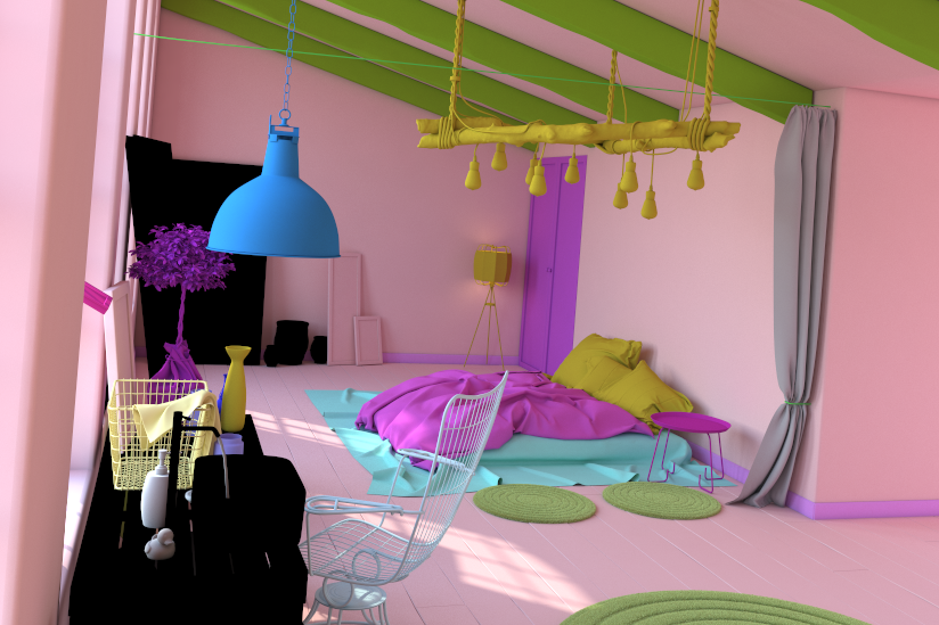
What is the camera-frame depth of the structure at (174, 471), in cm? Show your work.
Opposite edges: (177, 411), (170, 529)
True size across the line of sight ≈ 38.4 cm
Size in the image = √((177 - 170)² + (529 - 411)²) = 118 px
Focal length ≈ 1010 px
Distance = focal length × true size / size in the image = 1010 × 38.4 / 118 = 328.7 cm
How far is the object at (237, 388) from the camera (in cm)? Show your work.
Opposite edges: (238, 345), (231, 432)
True size across the line of sight ≈ 40.6 cm
Size in the image = √((238 - 231)² + (432 - 345)²) = 87 px
Distance = focal length × true size / size in the image = 1010 × 40.6 / 87 = 471.3 cm
